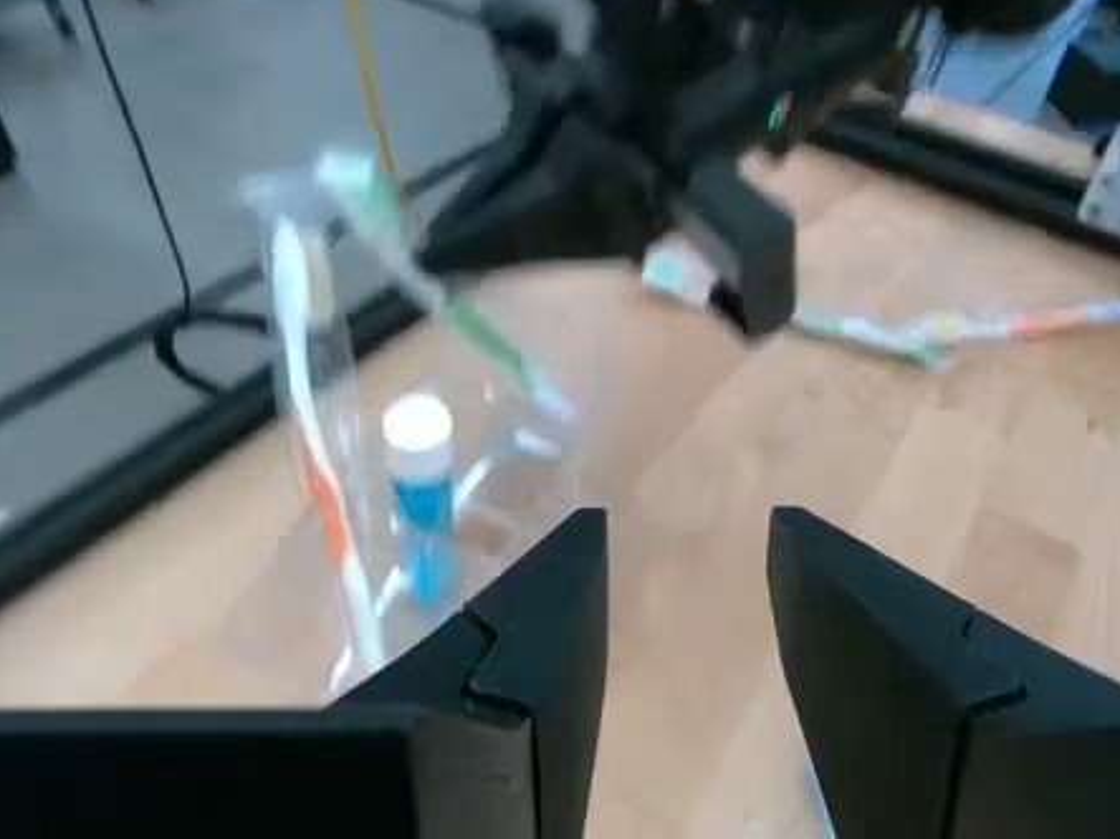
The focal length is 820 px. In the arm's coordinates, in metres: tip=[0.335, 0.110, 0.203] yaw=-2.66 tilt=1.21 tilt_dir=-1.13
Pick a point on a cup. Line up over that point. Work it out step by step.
Cup: pixel (413, 499)
Spot straight below the gripper: below the image
Error right in the image ≈ -0.065 m
Error up in the image ≈ 0.118 m
Image right, in the arm's axes = (cos(yaw), sin(yaw)) = (cos(-2.66), sin(-2.66)) = (-0.886, -0.463)
Image up, in the arm's axes = (-sin(yaw), cos(yaw)) = (0.463, -0.886)
Move = error right · image right + error up · image up = -0.065 · (-0.886, -0.463) + 0.118 · (0.463, -0.886) = (0.112, -0.074) m
Target = tip + move = (0.335, 0.110) + (0.112, -0.074) = (0.447, 0.036) m
Length of the move = √(0.112² + (-0.074)²) = 0.134 m
Already lined up (within 0.02 m)? 0.134 ≥ 0.02, so no
